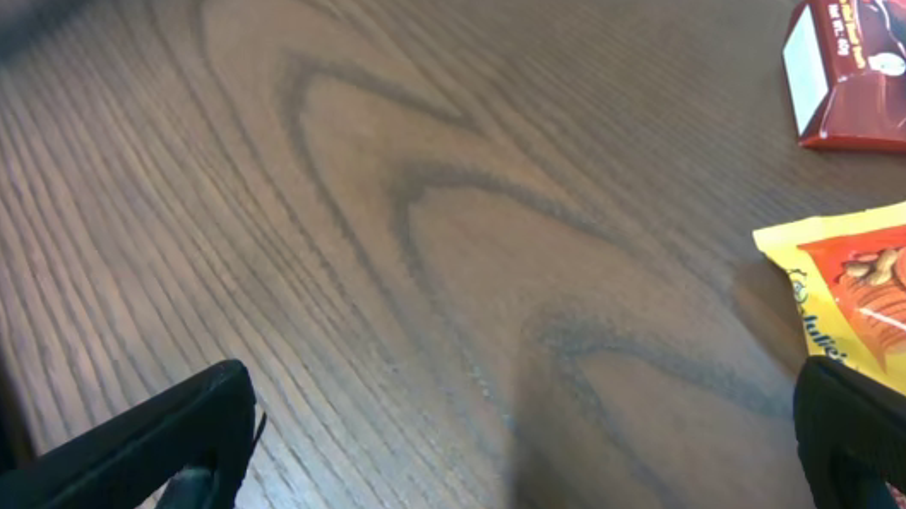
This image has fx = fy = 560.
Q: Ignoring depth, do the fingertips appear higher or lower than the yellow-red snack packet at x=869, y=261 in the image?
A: lower
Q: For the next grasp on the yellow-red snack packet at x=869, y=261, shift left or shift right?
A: right
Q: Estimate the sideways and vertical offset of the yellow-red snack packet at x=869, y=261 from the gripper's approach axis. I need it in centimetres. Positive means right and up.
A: 11.9, -2.5
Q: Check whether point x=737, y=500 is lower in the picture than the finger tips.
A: yes
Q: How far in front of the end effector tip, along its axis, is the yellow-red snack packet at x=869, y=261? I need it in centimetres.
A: 9.0
